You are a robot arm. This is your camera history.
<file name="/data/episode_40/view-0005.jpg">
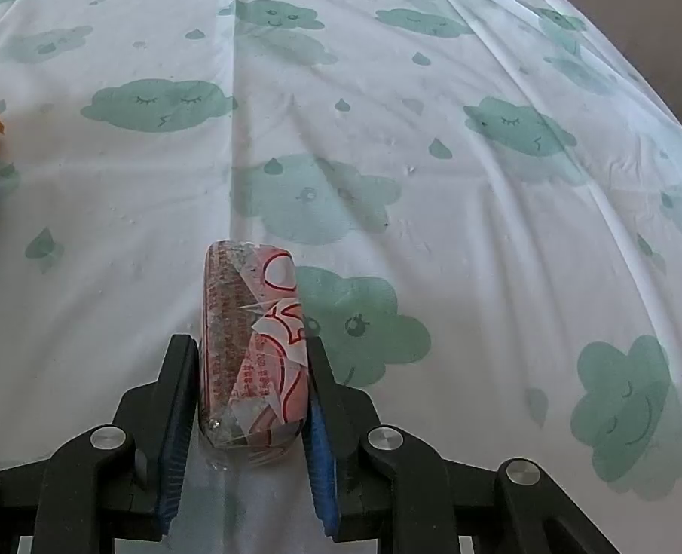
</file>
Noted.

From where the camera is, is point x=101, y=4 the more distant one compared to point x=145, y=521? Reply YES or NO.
YES
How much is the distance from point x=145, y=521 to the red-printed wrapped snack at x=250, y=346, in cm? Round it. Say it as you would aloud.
Five centimetres
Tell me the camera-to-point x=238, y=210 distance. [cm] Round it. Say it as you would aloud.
Sixteen centimetres
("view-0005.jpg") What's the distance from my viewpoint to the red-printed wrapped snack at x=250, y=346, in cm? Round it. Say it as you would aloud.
Ten centimetres
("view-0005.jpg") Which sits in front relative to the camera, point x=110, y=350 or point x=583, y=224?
Point x=110, y=350
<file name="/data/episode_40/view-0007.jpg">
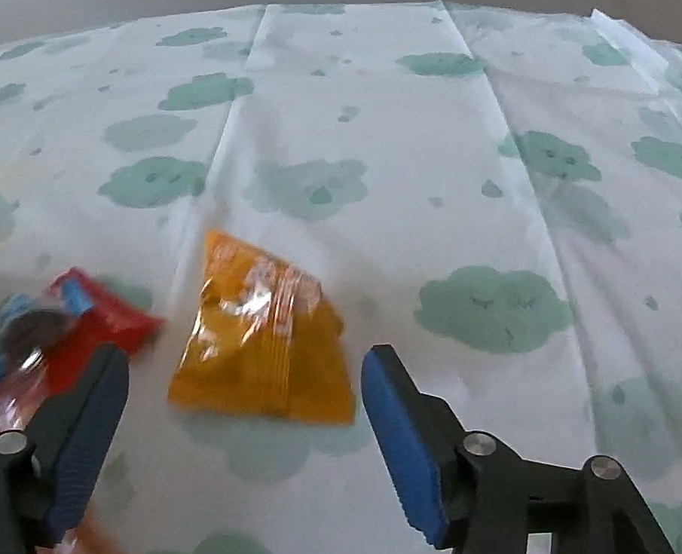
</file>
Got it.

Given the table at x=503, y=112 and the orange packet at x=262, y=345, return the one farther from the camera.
The table
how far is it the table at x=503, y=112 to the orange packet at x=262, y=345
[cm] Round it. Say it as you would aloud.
Twenty-three centimetres
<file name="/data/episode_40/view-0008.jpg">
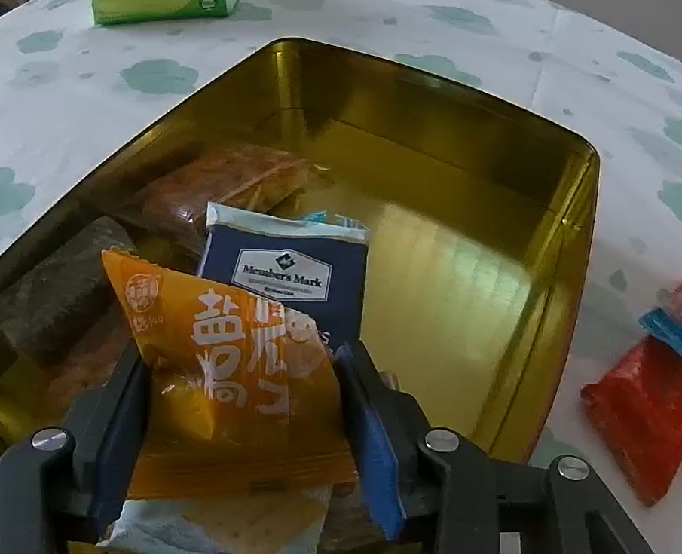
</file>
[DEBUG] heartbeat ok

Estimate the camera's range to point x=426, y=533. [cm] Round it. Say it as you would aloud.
Seven centimetres
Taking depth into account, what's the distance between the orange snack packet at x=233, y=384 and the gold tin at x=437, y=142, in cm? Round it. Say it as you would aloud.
Eighteen centimetres
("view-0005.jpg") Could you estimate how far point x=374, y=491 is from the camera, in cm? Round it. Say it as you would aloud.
Seven centimetres
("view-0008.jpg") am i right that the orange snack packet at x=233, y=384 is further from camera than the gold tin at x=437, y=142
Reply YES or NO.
NO
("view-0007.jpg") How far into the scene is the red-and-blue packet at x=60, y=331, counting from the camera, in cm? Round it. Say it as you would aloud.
Sixteen centimetres
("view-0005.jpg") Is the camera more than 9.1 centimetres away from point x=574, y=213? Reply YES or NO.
YES
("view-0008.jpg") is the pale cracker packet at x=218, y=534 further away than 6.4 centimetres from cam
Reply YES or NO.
YES
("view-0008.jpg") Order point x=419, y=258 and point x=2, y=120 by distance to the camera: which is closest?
Point x=419, y=258
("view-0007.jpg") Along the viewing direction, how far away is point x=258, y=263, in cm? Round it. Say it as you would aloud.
Seventeen centimetres
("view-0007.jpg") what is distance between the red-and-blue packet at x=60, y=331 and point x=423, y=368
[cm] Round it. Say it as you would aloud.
Fourteen centimetres
